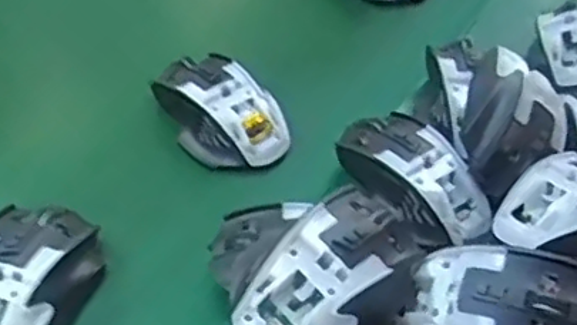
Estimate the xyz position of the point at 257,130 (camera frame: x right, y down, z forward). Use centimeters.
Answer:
(-2.2, -2.3, 57.2)

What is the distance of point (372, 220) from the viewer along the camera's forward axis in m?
0.437

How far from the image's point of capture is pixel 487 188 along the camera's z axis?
1.718 ft

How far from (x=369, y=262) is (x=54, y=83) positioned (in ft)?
3.442

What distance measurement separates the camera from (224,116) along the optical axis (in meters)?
0.564

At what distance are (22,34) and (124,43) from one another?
0.611ft

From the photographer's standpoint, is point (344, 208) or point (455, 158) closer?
point (344, 208)

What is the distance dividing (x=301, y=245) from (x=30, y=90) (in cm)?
102.1

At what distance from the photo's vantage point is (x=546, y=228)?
0.458m

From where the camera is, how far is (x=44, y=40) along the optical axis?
4.398 ft

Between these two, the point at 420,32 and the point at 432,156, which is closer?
the point at 432,156

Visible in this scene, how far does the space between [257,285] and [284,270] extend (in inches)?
0.65

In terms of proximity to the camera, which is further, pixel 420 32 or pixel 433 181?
pixel 420 32

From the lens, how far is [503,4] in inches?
29.29

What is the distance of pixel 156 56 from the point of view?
4.773 ft

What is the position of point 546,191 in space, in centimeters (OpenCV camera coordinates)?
(15.4, 1.7, 47.6)

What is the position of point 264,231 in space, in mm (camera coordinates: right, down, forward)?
(-14, 40, 471)

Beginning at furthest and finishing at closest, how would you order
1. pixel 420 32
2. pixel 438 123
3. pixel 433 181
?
pixel 420 32 → pixel 438 123 → pixel 433 181

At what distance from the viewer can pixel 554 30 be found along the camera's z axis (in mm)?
616

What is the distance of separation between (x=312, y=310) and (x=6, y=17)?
3.289 feet

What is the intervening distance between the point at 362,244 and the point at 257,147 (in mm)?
166

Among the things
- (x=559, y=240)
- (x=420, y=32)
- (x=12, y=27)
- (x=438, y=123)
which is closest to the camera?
(x=559, y=240)

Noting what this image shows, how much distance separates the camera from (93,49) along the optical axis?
4.591 ft
